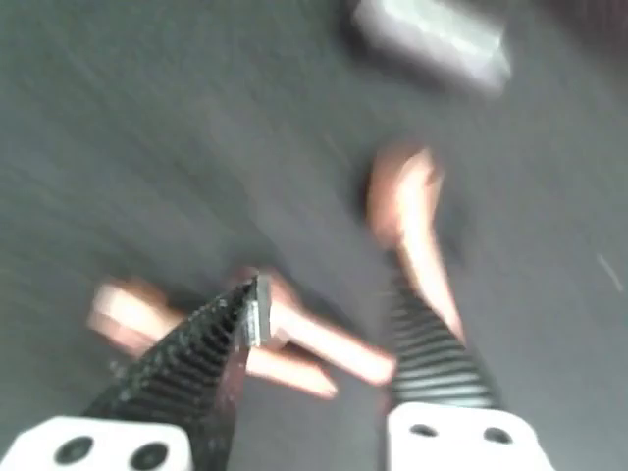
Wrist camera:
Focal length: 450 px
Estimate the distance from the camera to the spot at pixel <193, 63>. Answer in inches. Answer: 4.2 inches
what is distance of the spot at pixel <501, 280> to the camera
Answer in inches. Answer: 5.4 inches
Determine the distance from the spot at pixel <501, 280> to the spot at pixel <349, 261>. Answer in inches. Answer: 1.9 inches
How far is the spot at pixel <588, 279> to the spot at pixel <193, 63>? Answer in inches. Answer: 5.2 inches
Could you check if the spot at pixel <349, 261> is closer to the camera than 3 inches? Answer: nope
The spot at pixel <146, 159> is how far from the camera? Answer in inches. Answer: 4.5 inches
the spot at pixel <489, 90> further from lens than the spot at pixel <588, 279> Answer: nope
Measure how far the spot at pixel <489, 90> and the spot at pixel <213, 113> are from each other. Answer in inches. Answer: 2.7 inches
